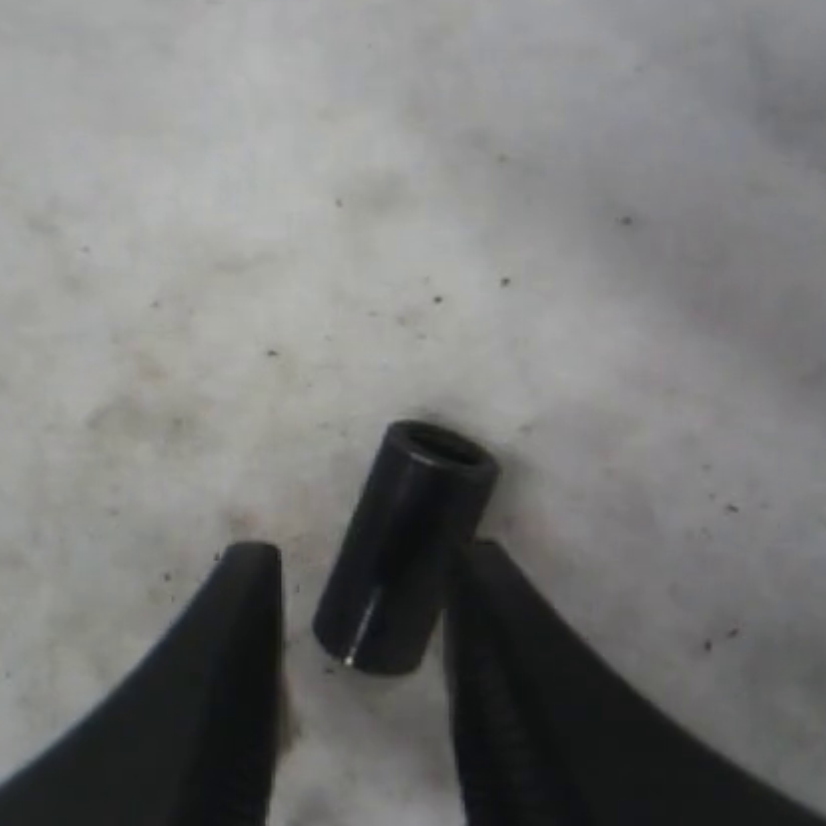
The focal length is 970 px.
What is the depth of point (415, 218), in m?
0.146
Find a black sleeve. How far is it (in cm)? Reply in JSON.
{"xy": [408, 535], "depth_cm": 13.9}
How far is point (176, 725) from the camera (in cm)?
7.7
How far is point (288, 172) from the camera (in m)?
0.147
